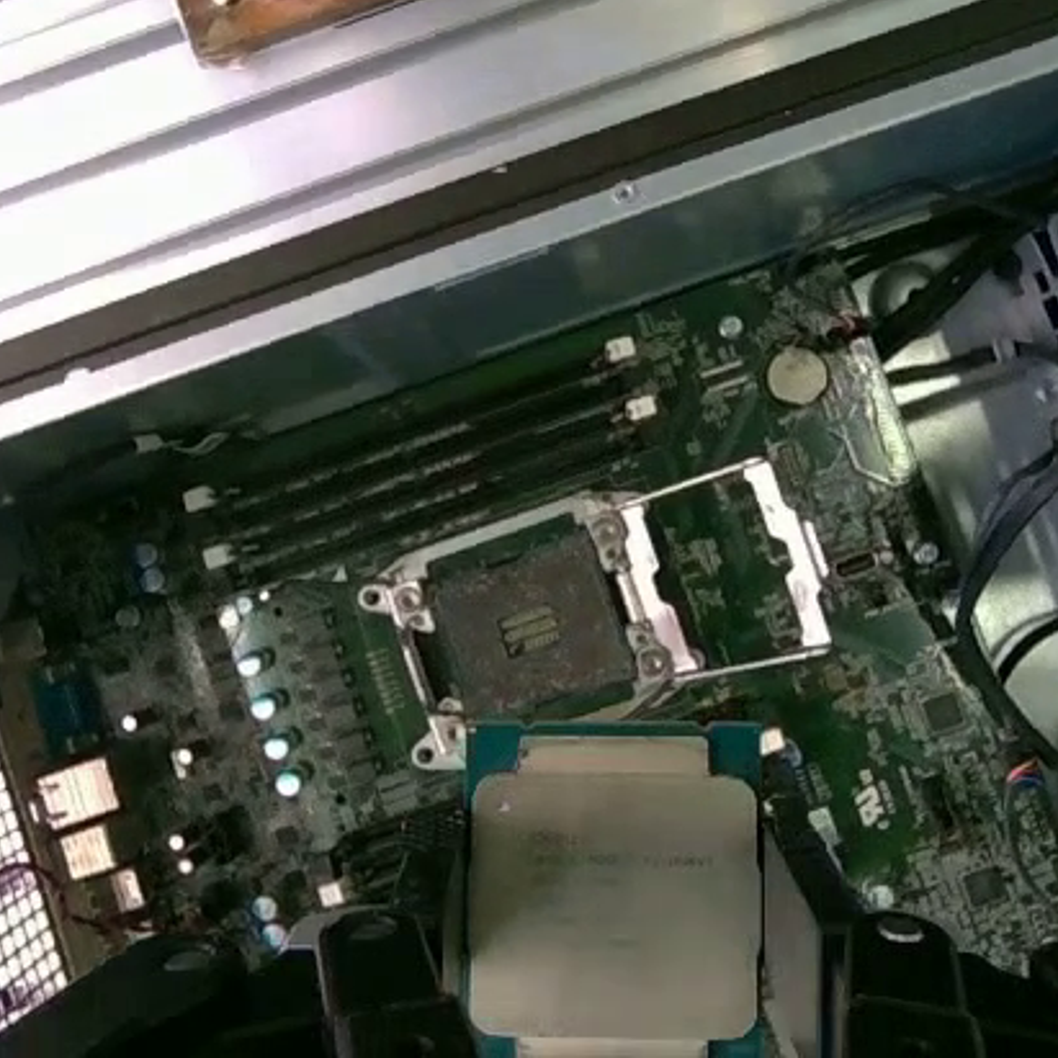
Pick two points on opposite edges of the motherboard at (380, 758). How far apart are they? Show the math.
Actual span ≈ 29.2 cm
Edges: (61, 847), (936, 604)
Span in the image = √((936 − 61)² + (847 − 604)²) = 908 px
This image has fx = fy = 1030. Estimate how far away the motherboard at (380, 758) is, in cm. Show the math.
Depth = focal length × actual span / span in the image = 1030 × 29.2 / 908 = 33.1 cm
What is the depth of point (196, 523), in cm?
33.8
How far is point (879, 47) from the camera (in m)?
0.203
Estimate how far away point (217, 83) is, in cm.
37.9
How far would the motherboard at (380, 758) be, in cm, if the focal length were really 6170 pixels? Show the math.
Depth = focal length × actual span / span in the image = 6170 × 29.2 / 908 = 198.4 cm
